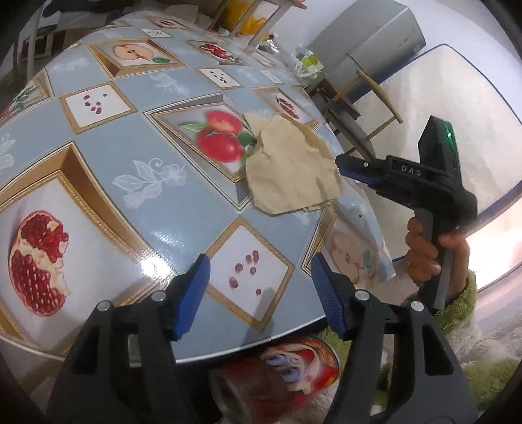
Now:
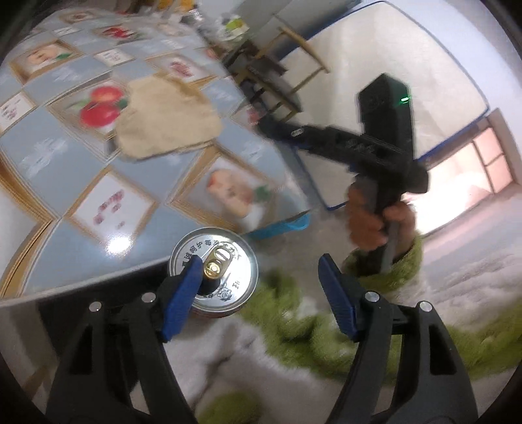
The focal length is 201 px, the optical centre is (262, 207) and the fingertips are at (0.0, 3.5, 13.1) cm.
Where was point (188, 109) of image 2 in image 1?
[314, 162]
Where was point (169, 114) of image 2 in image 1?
[298, 166]
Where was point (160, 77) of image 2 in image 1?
[286, 120]
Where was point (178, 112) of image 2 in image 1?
[306, 164]
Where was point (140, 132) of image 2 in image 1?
[274, 183]
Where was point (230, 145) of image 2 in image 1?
[344, 206]
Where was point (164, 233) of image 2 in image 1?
[300, 303]
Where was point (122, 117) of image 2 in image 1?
[255, 161]
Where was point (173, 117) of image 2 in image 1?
[302, 170]
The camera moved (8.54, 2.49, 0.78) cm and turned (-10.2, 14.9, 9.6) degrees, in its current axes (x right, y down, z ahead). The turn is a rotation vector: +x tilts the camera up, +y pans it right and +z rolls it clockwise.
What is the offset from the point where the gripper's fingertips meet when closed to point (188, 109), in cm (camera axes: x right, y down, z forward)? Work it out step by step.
In image 1: (314, 162)
Lens distortion: too large to triangulate
Depth ≈ 23.0 cm
Right of the camera ≈ -9.8 cm
Down from the camera ≈ -13.0 cm
From the fingertips = (right, down, depth) - fingertips = (-9.8, -13.0, 23.0) - (0.0, 3.5, 13.1) = (-9.8, -16.5, 9.9) cm
Is that point where the fingertips would close? no
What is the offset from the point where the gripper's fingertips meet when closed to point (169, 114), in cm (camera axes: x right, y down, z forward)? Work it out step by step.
In image 1: (298, 166)
Lens distortion: too large to triangulate
Depth ≈ 20.6 cm
Right of the camera ≈ -11.3 cm
Down from the camera ≈ -11.2 cm
From the fingertips = (right, down, depth) - fingertips = (-11.3, -11.2, 20.6) - (0.0, 3.5, 13.1) = (-11.3, -14.7, 7.5) cm
Is that point where the fingertips would close? no
